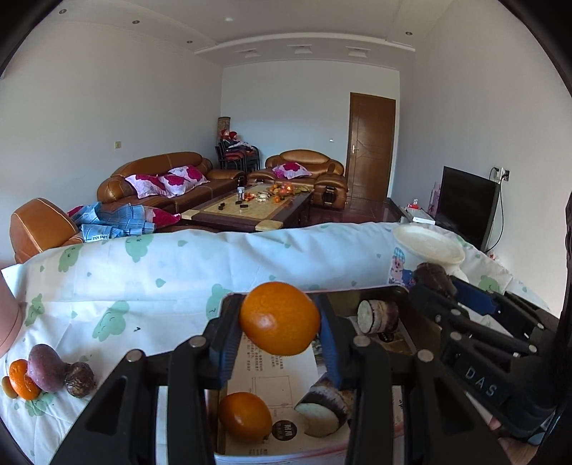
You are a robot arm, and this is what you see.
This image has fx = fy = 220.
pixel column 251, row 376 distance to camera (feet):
0.5
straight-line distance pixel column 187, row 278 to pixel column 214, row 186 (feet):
8.9
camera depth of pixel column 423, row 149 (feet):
7.7
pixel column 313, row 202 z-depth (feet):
10.4
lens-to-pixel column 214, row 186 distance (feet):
8.9
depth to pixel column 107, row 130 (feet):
5.7
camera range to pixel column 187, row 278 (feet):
0.8
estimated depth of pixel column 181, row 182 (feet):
7.7
